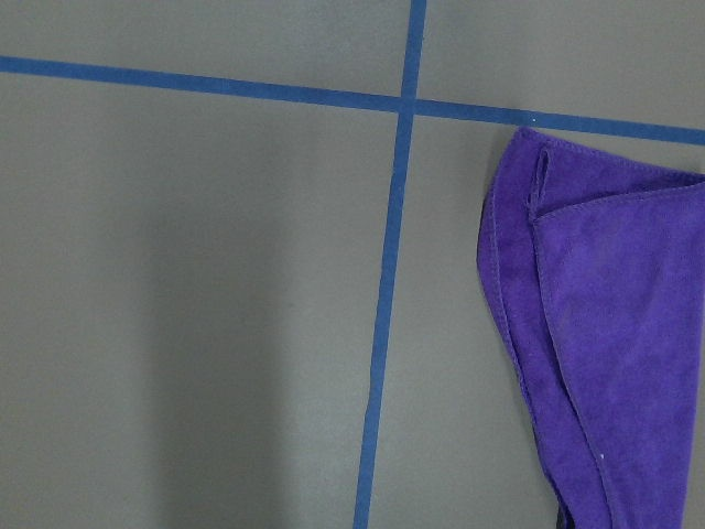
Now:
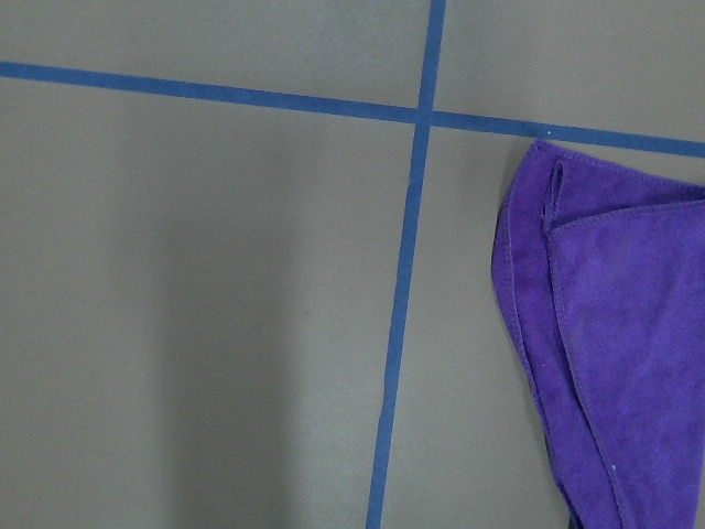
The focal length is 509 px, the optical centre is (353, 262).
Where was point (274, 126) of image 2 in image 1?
[255, 116]
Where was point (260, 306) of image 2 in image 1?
[244, 300]
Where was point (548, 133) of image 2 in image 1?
[532, 121]
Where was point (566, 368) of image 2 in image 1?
[553, 358]
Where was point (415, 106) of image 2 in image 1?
[398, 94]
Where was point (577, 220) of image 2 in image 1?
[563, 209]
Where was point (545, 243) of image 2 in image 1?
[531, 231]
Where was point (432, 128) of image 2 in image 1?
[415, 117]
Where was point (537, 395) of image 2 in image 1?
[524, 385]
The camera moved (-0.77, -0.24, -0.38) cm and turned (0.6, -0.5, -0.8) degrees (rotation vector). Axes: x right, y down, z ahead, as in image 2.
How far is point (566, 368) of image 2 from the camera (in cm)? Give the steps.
Match in image 1: (553, 358)
Lens distortion: small
With the camera's turn undone = (553, 358) rotated by (-0.6, 0.5, 0.8) degrees = (557, 367)
Parallax in x = 557 - 566 = -9 px, too small to triangulate
Estimated depth ≈ 34.4 cm
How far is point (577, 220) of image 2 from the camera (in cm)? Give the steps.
Match in image 1: (563, 209)
Lens distortion: small
With the camera's turn undone = (563, 209) rotated by (-0.6, 0.5, 0.8) degrees = (569, 217)
Parallax in x = 569 - 577 = -8 px, too small to triangulate
Estimated depth ≈ 33.5 cm
